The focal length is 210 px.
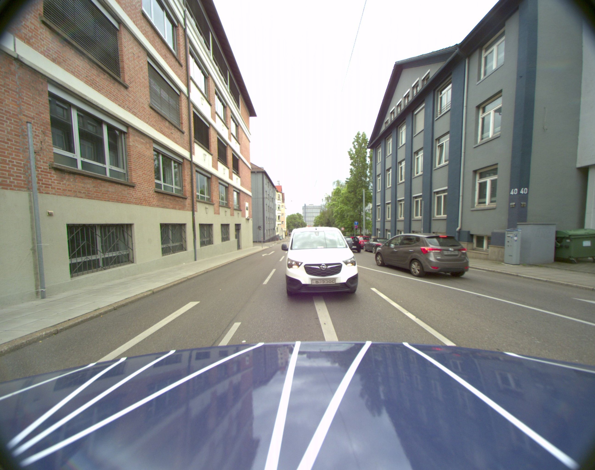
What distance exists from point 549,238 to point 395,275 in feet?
24.6

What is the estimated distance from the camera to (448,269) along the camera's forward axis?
20.3 feet

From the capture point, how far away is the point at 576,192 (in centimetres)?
986

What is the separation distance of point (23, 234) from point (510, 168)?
18129 mm

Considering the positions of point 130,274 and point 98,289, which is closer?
point 98,289

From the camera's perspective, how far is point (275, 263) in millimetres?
12483

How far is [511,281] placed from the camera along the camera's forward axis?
7724 mm

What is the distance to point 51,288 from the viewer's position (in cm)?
546

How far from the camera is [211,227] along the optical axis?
623 inches

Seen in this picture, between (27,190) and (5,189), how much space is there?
11.8 inches

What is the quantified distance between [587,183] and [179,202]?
65.0ft

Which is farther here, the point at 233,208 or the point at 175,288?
the point at 233,208

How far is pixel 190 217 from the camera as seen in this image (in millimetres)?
12501

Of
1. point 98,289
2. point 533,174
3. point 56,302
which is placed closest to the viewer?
point 56,302

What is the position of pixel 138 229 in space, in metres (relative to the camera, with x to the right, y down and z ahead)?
(-6.45, -0.30, 8.44)

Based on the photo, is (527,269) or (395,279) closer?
(395,279)

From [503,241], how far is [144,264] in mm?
16960

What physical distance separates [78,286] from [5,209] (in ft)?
8.30

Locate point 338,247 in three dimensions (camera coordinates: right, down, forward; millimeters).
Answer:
(1307, 332, 6854)

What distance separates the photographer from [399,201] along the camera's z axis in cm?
2208

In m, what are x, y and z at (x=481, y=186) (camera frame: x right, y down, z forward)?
(11.74, -3.25, 13.42)

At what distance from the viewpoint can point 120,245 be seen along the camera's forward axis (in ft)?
25.4

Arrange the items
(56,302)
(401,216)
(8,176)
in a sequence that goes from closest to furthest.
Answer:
1. (8,176)
2. (56,302)
3. (401,216)
